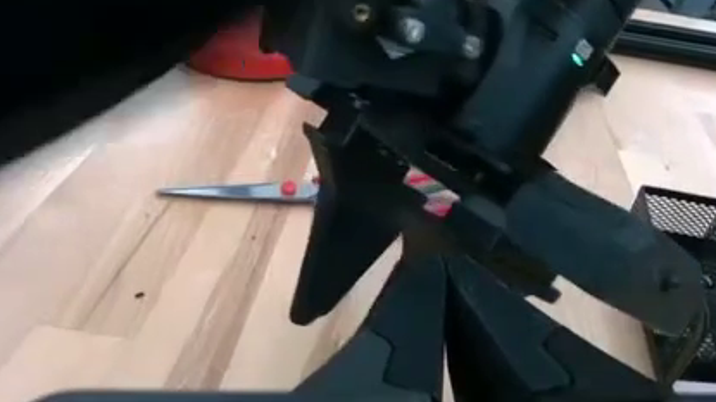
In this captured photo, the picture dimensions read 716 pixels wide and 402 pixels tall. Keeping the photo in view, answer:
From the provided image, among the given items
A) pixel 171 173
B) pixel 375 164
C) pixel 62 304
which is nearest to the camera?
pixel 375 164

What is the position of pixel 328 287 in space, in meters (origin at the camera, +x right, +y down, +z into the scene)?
(-0.012, 0.035, 0.228)

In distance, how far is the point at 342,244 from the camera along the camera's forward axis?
0.224 metres

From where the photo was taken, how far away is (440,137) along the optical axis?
17.5 centimetres

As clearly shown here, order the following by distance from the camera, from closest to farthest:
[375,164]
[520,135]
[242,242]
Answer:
[520,135], [375,164], [242,242]

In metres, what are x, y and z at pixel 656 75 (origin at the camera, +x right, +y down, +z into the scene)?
(0.312, -0.131, 0.562)

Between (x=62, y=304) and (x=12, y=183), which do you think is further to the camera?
(x=12, y=183)

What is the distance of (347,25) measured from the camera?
0.452ft

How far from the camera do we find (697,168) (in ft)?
1.416

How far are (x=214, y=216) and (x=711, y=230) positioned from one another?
1.015 ft

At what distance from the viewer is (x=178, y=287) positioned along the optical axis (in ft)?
0.962

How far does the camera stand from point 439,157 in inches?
6.98

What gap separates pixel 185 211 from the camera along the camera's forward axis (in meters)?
0.338

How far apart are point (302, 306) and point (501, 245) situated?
0.095 m

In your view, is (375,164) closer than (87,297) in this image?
Yes

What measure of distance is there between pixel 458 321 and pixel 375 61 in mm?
82

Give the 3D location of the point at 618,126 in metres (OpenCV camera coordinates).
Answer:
(0.226, -0.064, 0.471)

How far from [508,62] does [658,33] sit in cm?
57.0

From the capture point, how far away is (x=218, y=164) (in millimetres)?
376

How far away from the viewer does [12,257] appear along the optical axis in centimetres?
29.9

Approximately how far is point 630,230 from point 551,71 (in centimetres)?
6.3

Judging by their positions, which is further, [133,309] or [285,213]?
[285,213]

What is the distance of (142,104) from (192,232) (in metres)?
0.150
